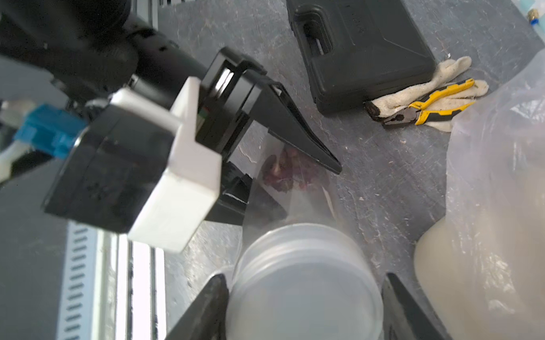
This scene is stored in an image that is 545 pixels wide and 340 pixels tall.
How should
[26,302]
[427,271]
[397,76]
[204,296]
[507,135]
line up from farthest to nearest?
[26,302] → [397,76] → [427,271] → [507,135] → [204,296]

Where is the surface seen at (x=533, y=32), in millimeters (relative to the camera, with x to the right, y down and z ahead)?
(504, -246, 435)

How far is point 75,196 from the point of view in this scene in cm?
9.0

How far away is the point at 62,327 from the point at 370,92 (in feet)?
1.618

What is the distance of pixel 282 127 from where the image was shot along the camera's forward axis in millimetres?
165

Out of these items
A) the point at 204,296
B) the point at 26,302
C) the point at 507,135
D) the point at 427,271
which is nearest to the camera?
the point at 204,296

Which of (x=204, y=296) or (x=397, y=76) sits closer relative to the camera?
(x=204, y=296)

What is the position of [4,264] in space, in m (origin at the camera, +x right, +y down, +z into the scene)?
(-0.348, 0.113, 0.412)

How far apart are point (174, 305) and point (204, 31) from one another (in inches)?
17.04

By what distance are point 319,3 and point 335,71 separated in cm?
13.4

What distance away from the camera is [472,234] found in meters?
0.160

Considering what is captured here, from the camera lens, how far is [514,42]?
43.3cm

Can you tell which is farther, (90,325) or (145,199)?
(90,325)

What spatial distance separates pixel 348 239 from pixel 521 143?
0.110 metres

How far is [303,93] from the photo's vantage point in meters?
0.447

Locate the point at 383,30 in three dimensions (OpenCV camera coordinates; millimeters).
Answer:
(179, -210, 393)

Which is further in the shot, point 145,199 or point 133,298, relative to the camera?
point 133,298

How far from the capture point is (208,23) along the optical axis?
1.708 feet

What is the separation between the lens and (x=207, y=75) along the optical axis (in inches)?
6.19

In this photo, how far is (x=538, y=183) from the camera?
0.113 m

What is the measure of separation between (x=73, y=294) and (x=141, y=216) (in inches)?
15.00

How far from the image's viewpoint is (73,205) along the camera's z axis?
91 millimetres

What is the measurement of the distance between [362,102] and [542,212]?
0.312 metres
